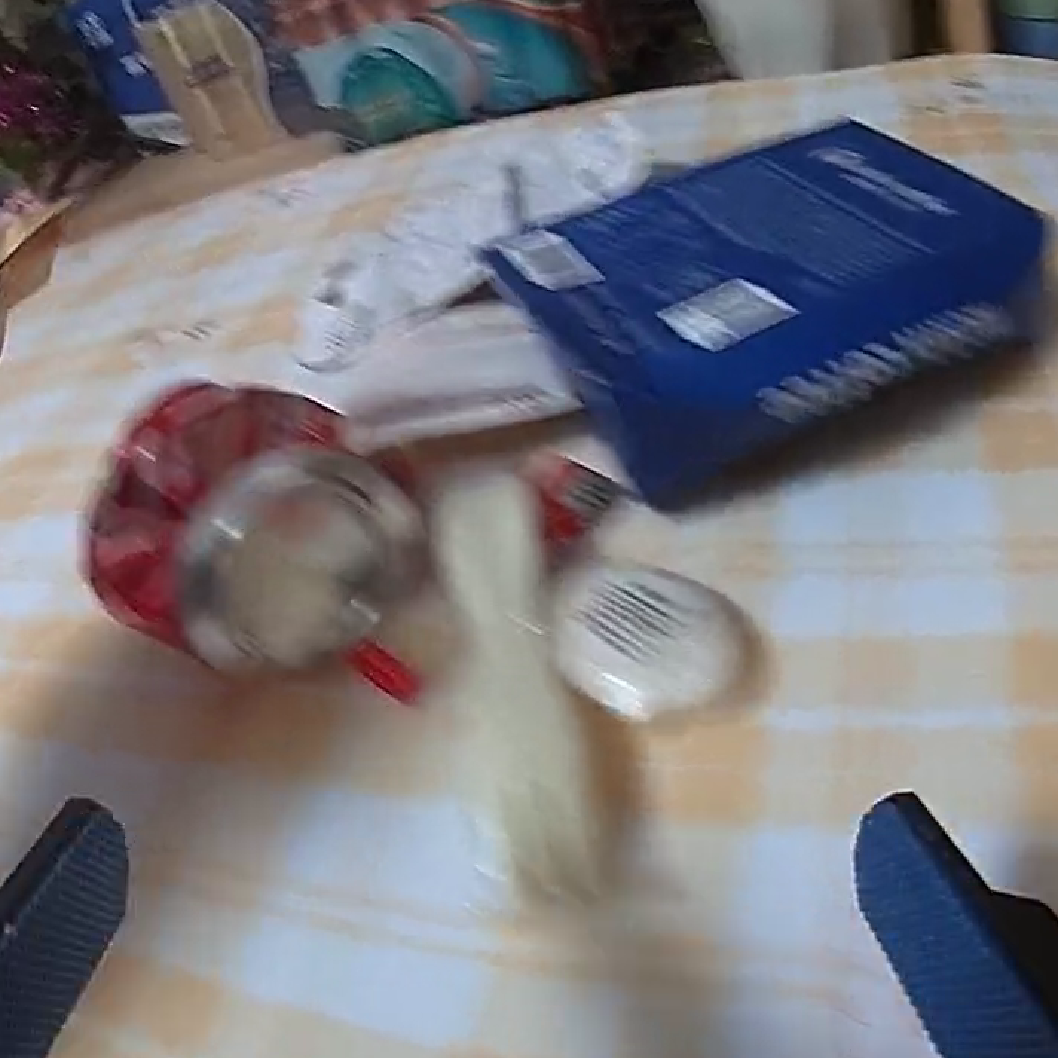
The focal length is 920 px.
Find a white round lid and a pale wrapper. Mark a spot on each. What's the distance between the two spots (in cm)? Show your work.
White round lid: at (648, 635), depth ≈ 20.1 cm
Pale wrapper: at (523, 685), depth ≈ 21.7 cm
Offset across the image ≈ 3.0 cm
Depth offset = 21.7 − 20.1 = 1.6 cm
Straight-line distance = √(offset across the image² + depth offset²) = √(3.0² + 1.6²) = 3.4 cm
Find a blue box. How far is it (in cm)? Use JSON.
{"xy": [792, 300], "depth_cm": 22.5}
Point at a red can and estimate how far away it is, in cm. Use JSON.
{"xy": [226, 523], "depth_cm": 21.2}
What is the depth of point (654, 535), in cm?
24.1
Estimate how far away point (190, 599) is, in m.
0.213
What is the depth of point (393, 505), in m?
0.231
